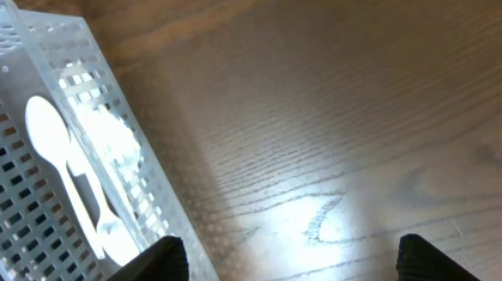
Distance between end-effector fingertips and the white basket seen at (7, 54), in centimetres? ~36.1 centimetres
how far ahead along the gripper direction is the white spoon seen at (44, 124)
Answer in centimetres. ~24.8 centimetres
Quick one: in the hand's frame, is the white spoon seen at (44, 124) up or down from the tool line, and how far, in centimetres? 7.7 centimetres down
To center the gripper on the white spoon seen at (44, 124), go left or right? left
